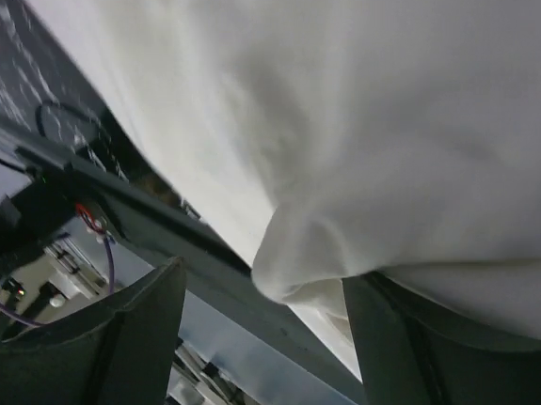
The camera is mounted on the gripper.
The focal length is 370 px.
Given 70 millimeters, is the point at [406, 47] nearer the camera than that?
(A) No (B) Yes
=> A
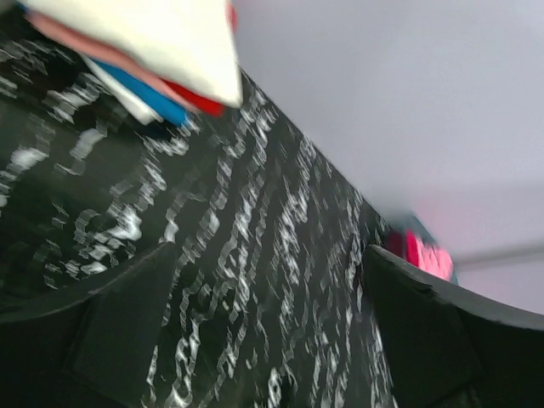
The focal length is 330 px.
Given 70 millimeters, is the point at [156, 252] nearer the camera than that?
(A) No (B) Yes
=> A
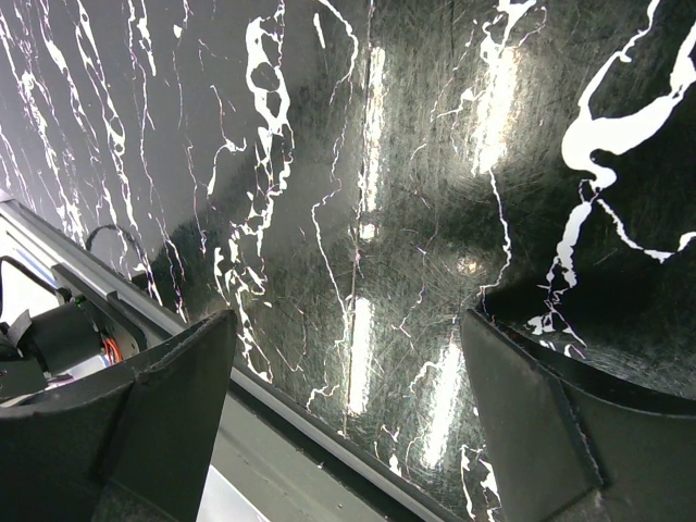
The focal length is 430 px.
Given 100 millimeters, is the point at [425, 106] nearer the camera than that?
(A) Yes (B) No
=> B
